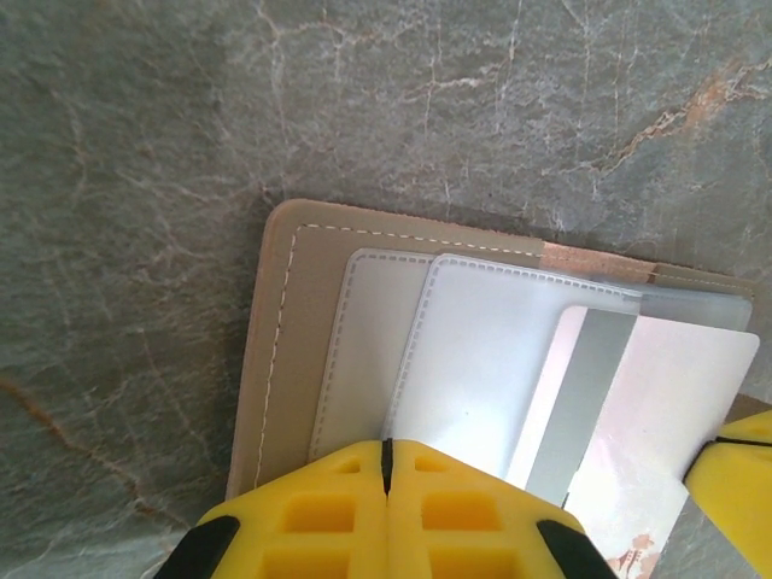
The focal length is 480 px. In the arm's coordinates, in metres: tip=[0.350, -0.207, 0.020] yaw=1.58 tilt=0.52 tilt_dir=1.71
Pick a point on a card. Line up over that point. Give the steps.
Card: at (651, 422)
Where the gripper would land: (368, 444)
Offset right in the image ~ 0.067 m
Offset up in the image ~ -0.008 m, ignoring height (the point only appears above the landing spot because of the viewpoint)
Image right, in the arm's axes = (cos(yaw), sin(yaw)) = (cos(1.58), sin(1.58)) = (-0.009, 1.000)
Image up, in the arm's axes = (-sin(yaw), cos(yaw)) = (-1.000, -0.009)
Move = offset right * image right + offset up * image up = 0.067 * (-0.009, 1.000) + (-0.008) * (-1.000, -0.009) = (0.007, 0.067) m
Target = tip + move = (0.350, -0.207) + (0.007, 0.067) = (0.357, -0.140) m
Length of the move = sqrt(0.007**2 + 0.067**2) = 0.067 m
Already lined up (within 0.02 m)? 0.067 >= 0.02, so no
